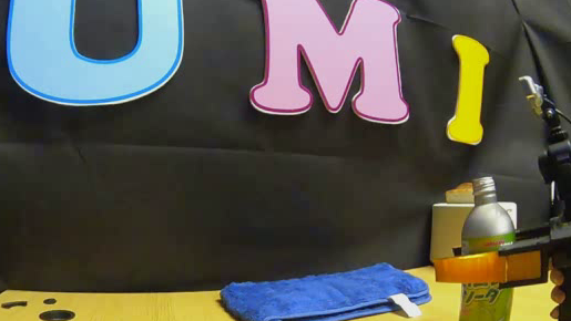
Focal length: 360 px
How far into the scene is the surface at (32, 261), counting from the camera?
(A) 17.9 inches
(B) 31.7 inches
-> A
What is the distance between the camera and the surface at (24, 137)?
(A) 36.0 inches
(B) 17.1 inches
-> B
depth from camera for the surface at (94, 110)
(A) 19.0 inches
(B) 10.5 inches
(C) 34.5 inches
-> A
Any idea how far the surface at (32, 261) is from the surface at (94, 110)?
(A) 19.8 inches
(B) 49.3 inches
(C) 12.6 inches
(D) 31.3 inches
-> C
